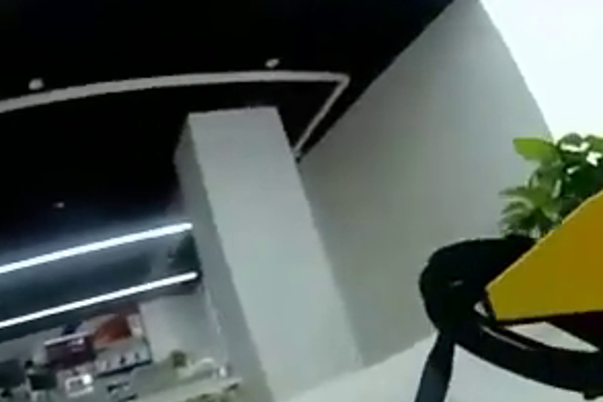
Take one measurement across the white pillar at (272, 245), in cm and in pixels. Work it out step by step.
Physical span: about 83.7 cm
Endpoints: (204, 268), (317, 231)
Apparent span = sqrt((317 - 204)^2 + (268 - 231)^2) = 119 px
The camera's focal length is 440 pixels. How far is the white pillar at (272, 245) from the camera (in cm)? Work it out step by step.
Distance = focal length * physical span / apparent span = 440 * 83.7 / 119 = 309.5 cm
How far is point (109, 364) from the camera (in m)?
4.16
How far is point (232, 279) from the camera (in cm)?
270.4
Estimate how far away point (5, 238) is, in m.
3.56
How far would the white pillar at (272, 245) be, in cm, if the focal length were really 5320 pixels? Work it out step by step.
Distance = focal length * physical span / apparent span = 5320 * 83.7 / 119 = 3741.9 cm
